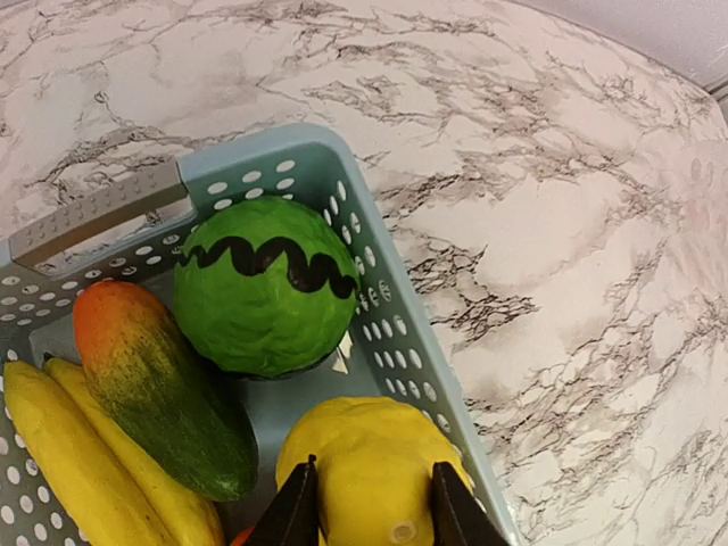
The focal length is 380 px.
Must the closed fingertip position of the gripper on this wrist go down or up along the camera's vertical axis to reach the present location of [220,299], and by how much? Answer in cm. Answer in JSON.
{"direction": "up", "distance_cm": 4.6}

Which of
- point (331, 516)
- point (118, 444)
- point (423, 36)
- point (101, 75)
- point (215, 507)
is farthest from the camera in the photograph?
point (423, 36)

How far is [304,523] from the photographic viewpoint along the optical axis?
7.3 centimetres

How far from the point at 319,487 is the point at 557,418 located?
0.218m

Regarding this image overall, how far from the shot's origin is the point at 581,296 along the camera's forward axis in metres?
0.264

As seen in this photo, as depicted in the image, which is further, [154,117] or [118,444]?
[154,117]

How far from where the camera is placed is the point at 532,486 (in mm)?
227

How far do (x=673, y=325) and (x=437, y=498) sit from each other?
347 mm

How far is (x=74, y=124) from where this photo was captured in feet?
0.640

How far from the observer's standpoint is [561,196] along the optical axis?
0.276 meters

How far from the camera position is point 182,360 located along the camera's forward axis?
145 mm

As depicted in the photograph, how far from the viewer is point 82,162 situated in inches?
7.61

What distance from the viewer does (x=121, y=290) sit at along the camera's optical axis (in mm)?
149

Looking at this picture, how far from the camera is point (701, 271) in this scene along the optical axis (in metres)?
0.320

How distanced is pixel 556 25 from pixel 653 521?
0.529 metres

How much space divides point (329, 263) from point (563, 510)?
255mm

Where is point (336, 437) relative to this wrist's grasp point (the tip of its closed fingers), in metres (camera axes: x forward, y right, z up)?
(0.003, -0.010, 0.011)

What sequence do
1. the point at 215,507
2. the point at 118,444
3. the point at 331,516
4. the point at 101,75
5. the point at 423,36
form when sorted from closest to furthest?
the point at 331,516 < the point at 118,444 < the point at 215,507 < the point at 101,75 < the point at 423,36

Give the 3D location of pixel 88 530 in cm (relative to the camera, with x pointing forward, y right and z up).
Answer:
(10.5, -11.7, -10.4)

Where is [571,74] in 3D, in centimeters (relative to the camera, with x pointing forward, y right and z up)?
(31.7, 20.4, 21.0)

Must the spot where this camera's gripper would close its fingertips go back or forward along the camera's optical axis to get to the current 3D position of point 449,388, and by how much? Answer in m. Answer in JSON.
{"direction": "forward", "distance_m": 0.044}

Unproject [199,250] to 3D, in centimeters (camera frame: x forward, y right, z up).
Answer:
(13.3, -6.4, 1.1)

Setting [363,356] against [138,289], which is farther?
[363,356]

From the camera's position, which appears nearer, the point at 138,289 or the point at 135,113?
the point at 138,289

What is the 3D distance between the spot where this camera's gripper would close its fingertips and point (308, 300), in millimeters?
65

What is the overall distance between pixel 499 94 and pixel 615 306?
19.9 centimetres
